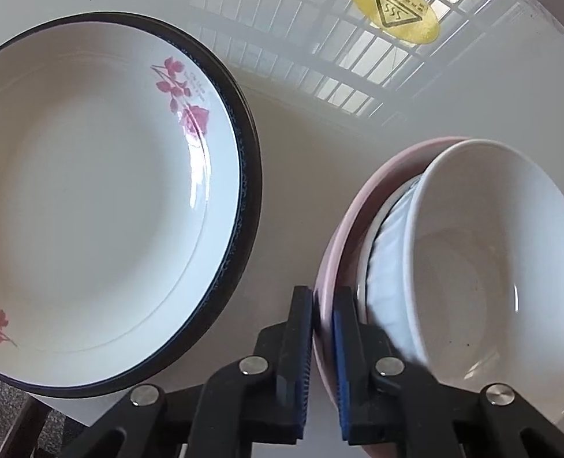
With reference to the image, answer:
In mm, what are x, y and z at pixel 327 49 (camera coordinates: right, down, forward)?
(30, -126, 226)

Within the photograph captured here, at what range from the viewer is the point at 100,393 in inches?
4.49

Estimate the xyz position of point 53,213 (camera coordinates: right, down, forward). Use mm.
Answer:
(-111, -5, 146)

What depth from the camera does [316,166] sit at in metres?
0.202

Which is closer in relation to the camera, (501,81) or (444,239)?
(444,239)

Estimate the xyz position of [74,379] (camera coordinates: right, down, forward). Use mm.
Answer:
(-81, 59, 111)

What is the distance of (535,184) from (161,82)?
183 mm

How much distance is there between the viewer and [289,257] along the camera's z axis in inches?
7.34

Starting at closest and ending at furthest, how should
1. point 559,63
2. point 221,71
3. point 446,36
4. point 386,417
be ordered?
point 386,417, point 221,71, point 446,36, point 559,63

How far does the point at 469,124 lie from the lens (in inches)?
9.86

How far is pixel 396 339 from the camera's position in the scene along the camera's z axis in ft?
0.294

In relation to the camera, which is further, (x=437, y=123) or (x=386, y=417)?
(x=437, y=123)

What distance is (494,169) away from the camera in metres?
0.126

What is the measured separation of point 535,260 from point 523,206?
2.8 cm

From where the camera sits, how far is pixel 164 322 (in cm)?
13.4

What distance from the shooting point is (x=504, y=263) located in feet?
0.480

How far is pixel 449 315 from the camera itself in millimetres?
145

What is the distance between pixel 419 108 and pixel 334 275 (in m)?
0.185

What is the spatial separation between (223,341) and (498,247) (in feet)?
0.461

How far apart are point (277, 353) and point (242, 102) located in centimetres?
12.7

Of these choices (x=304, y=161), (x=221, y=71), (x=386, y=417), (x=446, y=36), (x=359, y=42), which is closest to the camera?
(x=386, y=417)

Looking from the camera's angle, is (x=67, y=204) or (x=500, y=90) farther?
(x=500, y=90)

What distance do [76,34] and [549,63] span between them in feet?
1.726
